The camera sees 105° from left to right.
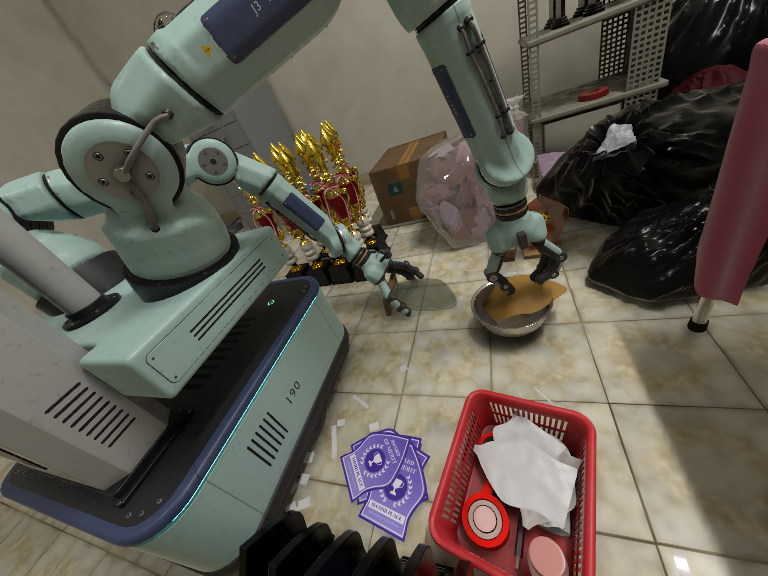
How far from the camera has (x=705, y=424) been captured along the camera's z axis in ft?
1.53

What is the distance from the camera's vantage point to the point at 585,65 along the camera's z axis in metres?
1.49

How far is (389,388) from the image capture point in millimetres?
719

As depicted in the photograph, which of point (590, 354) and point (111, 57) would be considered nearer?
point (590, 354)

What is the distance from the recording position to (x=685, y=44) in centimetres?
107.4

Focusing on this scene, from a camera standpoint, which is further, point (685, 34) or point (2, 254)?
point (685, 34)

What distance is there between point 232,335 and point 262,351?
5.14 inches

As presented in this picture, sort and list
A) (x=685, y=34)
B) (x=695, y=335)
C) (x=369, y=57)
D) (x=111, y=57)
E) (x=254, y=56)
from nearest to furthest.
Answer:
(x=254, y=56) → (x=695, y=335) → (x=685, y=34) → (x=369, y=57) → (x=111, y=57)

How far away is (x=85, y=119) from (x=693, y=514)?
34.91 inches

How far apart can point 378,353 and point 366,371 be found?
0.06 meters

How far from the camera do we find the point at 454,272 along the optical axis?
3.245 ft

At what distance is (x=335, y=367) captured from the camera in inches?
28.64

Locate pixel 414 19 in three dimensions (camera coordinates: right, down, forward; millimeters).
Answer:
(40, -349, 384)

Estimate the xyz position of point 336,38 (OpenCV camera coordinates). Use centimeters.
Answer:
(-26.8, -140.9, 166.8)

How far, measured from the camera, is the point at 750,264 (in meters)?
0.40

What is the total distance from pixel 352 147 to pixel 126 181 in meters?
1.90

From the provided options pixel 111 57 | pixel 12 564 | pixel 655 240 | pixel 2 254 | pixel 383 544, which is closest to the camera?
pixel 383 544

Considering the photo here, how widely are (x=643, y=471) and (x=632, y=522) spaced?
7.7cm

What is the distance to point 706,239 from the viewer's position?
477mm

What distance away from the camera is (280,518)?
0.43m

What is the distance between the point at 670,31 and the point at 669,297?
1189 millimetres

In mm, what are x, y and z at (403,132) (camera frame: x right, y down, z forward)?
(125, -1000, 1899)

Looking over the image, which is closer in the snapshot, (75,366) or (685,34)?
(75,366)
